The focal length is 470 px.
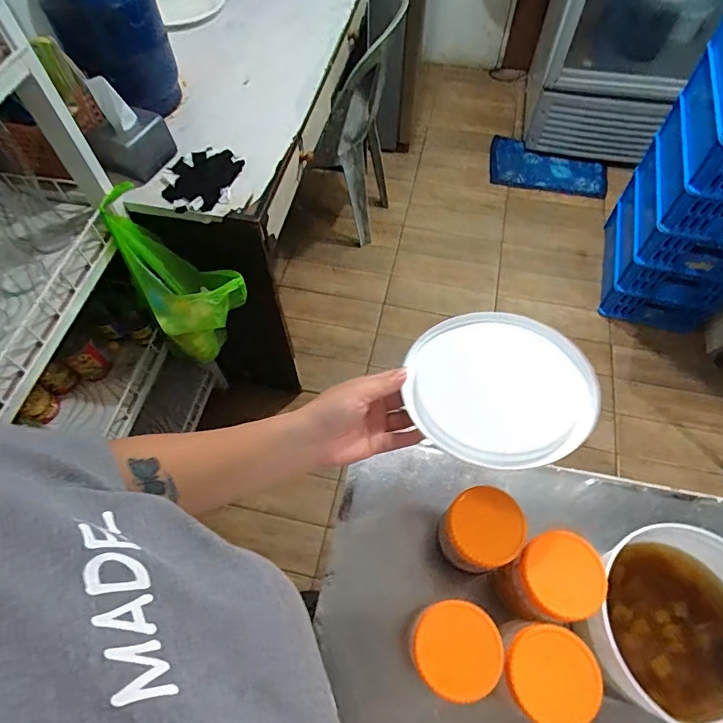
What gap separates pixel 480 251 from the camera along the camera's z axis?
190.3 centimetres

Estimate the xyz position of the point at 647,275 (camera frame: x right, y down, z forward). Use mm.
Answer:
(935, -282, 1523)

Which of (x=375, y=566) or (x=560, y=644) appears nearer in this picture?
(x=560, y=644)

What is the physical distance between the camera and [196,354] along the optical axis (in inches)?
39.38

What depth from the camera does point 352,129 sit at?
59.08 inches

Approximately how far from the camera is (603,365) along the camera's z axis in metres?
1.632

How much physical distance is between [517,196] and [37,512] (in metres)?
2.140

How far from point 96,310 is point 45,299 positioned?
0.303 metres

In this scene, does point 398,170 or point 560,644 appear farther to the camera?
point 398,170

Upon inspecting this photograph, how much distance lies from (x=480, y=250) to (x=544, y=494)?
148.1 centimetres

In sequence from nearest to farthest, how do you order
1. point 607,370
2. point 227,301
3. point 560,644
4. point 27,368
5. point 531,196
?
point 560,644 → point 27,368 → point 227,301 → point 607,370 → point 531,196

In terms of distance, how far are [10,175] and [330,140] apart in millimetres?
839

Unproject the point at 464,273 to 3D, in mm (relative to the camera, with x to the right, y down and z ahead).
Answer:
(408, -350, 1850)

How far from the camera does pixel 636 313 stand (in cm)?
166.6

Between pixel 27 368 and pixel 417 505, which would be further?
pixel 27 368

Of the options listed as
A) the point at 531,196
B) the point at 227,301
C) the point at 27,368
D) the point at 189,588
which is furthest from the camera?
the point at 531,196

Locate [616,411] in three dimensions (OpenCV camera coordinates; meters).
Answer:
(0.839, 0.164, 1.534)

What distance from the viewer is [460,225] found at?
1940 mm

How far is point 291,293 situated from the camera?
5.776 ft

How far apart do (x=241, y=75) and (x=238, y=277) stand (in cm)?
52.5

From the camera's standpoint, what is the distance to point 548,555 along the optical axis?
0.418m

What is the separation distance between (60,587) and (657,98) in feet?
7.667

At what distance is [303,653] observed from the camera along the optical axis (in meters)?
0.259
